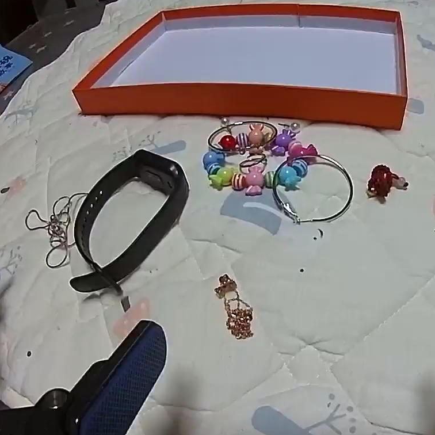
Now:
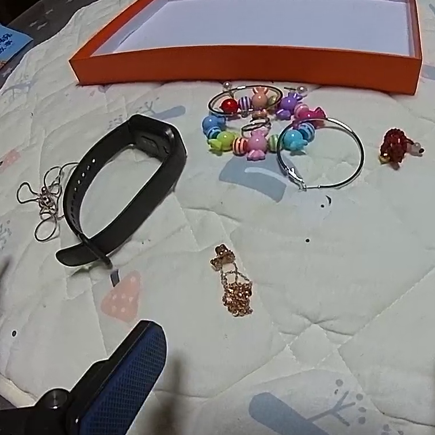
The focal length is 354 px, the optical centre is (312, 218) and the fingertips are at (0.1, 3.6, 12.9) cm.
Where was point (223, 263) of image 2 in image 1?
[226, 291]
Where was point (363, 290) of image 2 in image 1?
[353, 314]
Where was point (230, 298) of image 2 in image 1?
[233, 323]
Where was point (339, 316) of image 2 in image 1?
[331, 337]
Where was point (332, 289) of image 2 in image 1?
[325, 314]
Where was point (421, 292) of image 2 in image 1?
[405, 315]
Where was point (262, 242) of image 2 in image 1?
[260, 272]
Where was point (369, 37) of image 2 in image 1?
[358, 74]
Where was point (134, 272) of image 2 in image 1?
[144, 299]
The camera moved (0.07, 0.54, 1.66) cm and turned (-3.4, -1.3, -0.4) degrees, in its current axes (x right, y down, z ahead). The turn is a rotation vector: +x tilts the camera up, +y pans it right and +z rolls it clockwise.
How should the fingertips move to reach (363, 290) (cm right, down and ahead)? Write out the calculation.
Match in image 1: (353, 314)
Lens distortion: small
With the camera's turn undone = (353, 314) rotated by (3.4, 1.3, 0.4) degrees = (360, 292)
Parallax in x = 360 - 363 = -3 px, too small to triangulate
Depth by eye ≈ 14.1 cm
Right of the camera = (x - centre x) · depth / focal length = (363 - 312) · 14.1 / 354 = 2.0 cm
Down from the camera = (y - centre y) · depth / focal length = (290 - 218) · 14.1 / 354 = 2.9 cm
From the fingertips = (right, down, depth) - fingertips = (2.0, 2.9, 14.1) - (0.1, 3.6, 12.9) = (1.9, -0.7, 1.2) cm
If I closed now, would that point be between the fingertips? maybe
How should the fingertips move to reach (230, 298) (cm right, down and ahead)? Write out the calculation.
Match in image 1: (233, 323)
Lens distortion: too large to triangulate
Depth by eye ≈ 13.8 cm
Right of the camera ≈ -3.3 cm
Down from the camera ≈ 3.3 cm
From the fingertips = (right, down, depth) - fingertips = (-3.3, 3.3, 13.8) - (0.1, 3.6, 12.9) = (-3.4, -0.3, 0.9) cm
If I closed now, would that point be between the fingertips? maybe
